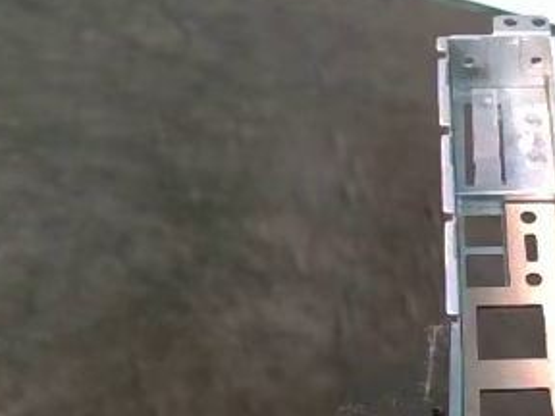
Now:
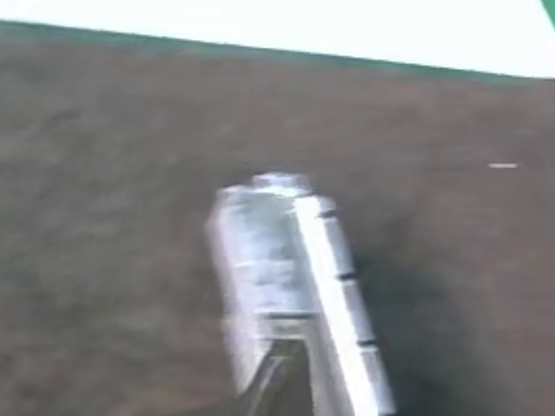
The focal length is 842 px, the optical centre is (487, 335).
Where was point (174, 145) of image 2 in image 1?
[333, 65]
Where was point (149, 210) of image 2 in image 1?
[296, 123]
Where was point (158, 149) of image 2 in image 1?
[316, 66]
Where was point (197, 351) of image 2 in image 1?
[321, 270]
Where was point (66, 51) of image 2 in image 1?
out of view
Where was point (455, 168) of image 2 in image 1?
out of view
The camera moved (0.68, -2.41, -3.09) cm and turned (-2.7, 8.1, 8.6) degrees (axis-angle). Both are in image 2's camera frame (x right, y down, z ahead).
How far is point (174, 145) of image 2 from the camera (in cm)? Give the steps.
Match in image 1: (333, 65)
Lens distortion: small
With the camera's turn undone = (333, 65) rotated by (2.7, -8.1, -8.6) degrees = (158, 46)
Parallax in y = 46 − 145 = -99 px
Pixels from centre = 46 − 335 = -289 px
Depth = (focal length × move down − pixels from centre × move ahead) / parallax = (842 × (-2.41) − (-289) × (-3.09)) / (-99) = (-2029.22 − 893.01) / (-99) = -2922.23 / (-99) = 29.5 cm
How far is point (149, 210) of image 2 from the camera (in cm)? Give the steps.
Match in image 1: (296, 123)
Lens distortion: small
With the camera's turn undone = (296, 123) rotated by (2.7, -8.1, -8.6) degrees = (128, 112)
Parallax in y = 112 − 210 = -98 px
Pixels from centre = 112 − 335 = -223 px
Depth = (focal length × move down − pixels from centre × move ahead) / parallax = (842 × (-2.41) − (-223) × (-3.09)) / (-98) = (-2029.22 − 689.07) / (-98) = -2718.29 / (-98) = 27.7 cm
